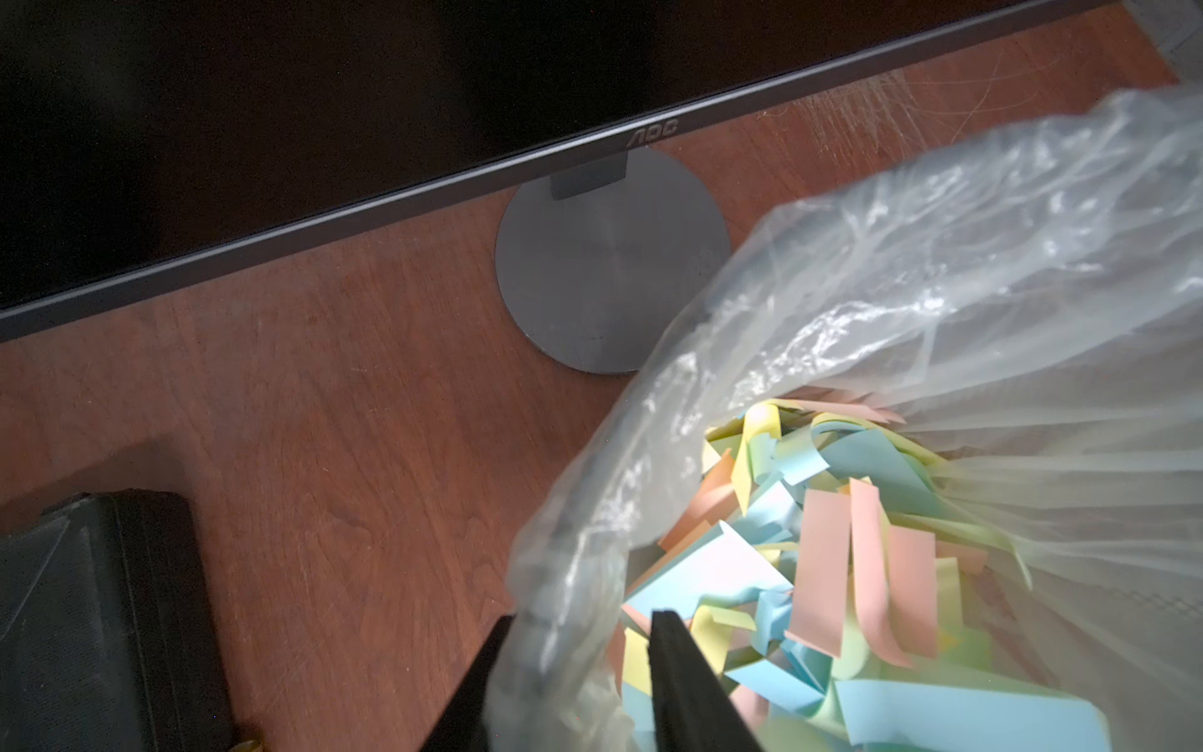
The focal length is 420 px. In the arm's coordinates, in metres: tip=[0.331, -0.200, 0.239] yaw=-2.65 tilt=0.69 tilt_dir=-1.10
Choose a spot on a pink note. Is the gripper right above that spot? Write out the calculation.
Pink note: pixel (821, 583)
Going straight down, the gripper lands at: (595, 618)
Gap right in the picture: about 0.092 m
Gap up in the picture: about -0.010 m (measured parallel to the ground, though from here the point appears above the landing spot)
Picture right, in the arm's axes = (cos(yaw), sin(yaw)) = (cos(-2.65), sin(-2.65)) = (-0.882, -0.472)
Picture up, in the arm's axes = (-sin(yaw), cos(yaw)) = (0.472, -0.882)
Move = gap right * picture right + gap up * picture up = 0.092 * (-0.882, -0.472) + (-0.010) * (0.472, -0.882) = (-0.086, -0.035) m
Target = tip + move = (0.331, -0.200) + (-0.086, -0.035) = (0.245, -0.235) m
Distance to move = sqrt((-0.086)^2 + (-0.035)^2) = 0.093 m
Lined up (within 0.02 m)? 0.093 >= 0.02, so no
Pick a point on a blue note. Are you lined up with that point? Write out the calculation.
Blue note: pixel (929, 716)
Going straight down, the gripper lands at: (595, 618)
Gap right in the picture: about 0.130 m
Gap up in the picture: about -0.056 m
Picture right, in the arm's axes = (cos(yaw), sin(yaw)) = (cos(-2.65), sin(-2.65)) = (-0.882, -0.472)
Picture up, in the arm's axes = (-sin(yaw), cos(yaw)) = (0.472, -0.882)
Move = gap right * picture right + gap up * picture up = 0.130 * (-0.882, -0.472) + (-0.056) * (0.472, -0.882) = (-0.141, -0.012) m
Target = tip + move = (0.331, -0.200) + (-0.141, -0.012) = (0.190, -0.212) m
Distance to move = sqrt((-0.141)^2 + (-0.012)^2) = 0.142 m
Lined up (within 0.02 m)? 0.142 >= 0.02, so no
